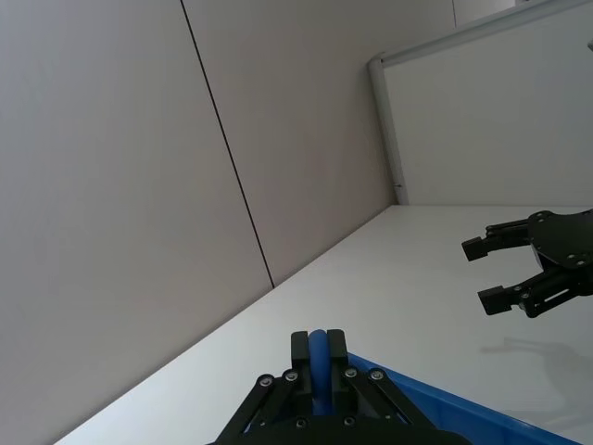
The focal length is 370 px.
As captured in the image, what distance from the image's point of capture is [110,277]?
0.48 m

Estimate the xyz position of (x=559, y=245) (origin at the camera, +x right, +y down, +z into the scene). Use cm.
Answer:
(19.6, 2.1, 27.2)

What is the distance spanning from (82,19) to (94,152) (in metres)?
0.16

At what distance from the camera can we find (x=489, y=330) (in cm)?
43.0

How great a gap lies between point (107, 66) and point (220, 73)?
172mm

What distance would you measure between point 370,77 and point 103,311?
728 millimetres

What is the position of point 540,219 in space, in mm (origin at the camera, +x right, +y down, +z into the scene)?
(209, 2, 311)

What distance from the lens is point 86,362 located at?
1.511 ft

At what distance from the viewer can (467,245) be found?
342 millimetres

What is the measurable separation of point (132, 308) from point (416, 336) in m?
0.38

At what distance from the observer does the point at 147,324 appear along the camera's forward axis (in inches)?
20.31

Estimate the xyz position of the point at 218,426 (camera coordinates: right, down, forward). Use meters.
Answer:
(-0.087, 0.230, 0.397)

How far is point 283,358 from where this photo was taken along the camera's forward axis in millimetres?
479

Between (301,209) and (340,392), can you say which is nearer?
(340,392)

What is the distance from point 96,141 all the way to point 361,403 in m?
0.46

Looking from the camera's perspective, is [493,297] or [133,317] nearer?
[493,297]

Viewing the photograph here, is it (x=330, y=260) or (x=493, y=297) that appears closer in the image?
(x=493, y=297)

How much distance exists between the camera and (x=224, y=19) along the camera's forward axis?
585 mm

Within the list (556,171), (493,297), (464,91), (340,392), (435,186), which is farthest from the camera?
(435,186)

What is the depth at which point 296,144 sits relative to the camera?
70.9cm

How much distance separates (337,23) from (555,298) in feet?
2.29

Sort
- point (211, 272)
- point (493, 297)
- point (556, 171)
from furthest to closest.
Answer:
point (556, 171) → point (211, 272) → point (493, 297)

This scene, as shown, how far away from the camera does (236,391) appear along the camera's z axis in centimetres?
44.1
